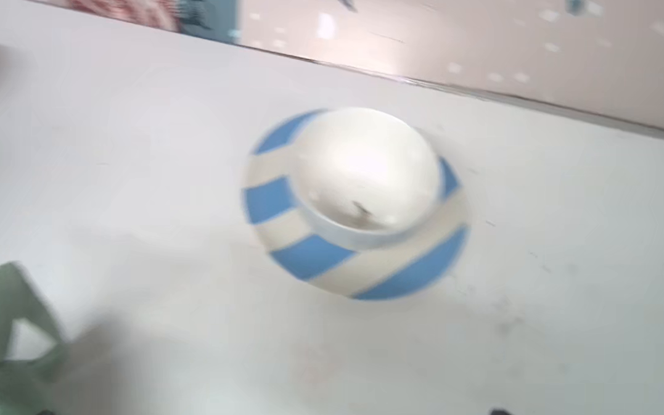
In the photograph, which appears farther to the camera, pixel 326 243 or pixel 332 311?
pixel 326 243

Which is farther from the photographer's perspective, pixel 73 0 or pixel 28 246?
pixel 73 0

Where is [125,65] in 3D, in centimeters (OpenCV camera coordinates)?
(-24.2, -15.5, 45.1)

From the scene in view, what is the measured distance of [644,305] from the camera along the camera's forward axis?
0.383 metres

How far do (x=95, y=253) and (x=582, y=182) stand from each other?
1.516 ft

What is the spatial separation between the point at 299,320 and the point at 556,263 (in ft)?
0.752

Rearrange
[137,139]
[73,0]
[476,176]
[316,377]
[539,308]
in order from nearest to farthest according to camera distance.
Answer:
1. [316,377]
2. [539,308]
3. [137,139]
4. [476,176]
5. [73,0]

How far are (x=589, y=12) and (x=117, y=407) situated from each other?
22.31 inches

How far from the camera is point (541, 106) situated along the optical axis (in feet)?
1.829

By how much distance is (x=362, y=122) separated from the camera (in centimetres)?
36.0

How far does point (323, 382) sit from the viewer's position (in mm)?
299

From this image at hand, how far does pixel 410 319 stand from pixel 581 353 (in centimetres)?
12.8

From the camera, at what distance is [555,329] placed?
14.02 inches

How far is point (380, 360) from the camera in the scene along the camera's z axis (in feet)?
1.037

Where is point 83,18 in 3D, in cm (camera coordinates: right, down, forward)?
(-32.3, -22.9, 49.0)

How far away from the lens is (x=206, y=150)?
40.1cm

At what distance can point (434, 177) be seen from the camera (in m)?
0.332

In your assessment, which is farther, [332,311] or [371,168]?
[371,168]

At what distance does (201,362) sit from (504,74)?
1.542ft

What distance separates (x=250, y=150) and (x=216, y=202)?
0.069m

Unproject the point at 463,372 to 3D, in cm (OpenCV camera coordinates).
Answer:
(9.2, 11.1, 32.3)

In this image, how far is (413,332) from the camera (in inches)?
13.11

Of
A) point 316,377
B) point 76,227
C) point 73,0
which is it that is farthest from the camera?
point 73,0
